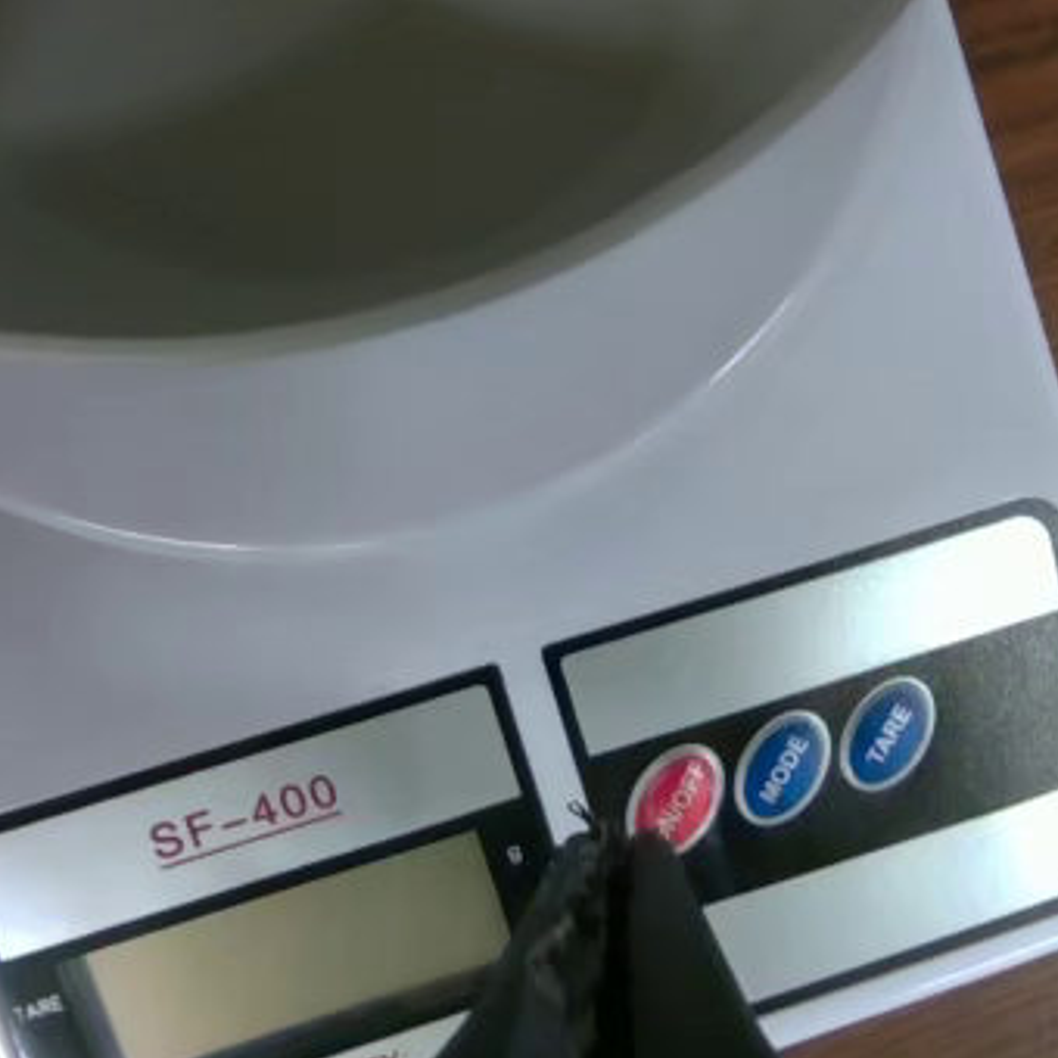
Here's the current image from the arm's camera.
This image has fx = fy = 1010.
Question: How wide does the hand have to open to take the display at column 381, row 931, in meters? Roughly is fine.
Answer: 0.02 m

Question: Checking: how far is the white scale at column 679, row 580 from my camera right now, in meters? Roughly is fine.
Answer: 0.13 m

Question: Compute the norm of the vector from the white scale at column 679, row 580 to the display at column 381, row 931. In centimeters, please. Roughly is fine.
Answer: 6 cm

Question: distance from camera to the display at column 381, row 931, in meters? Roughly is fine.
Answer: 0.13 m

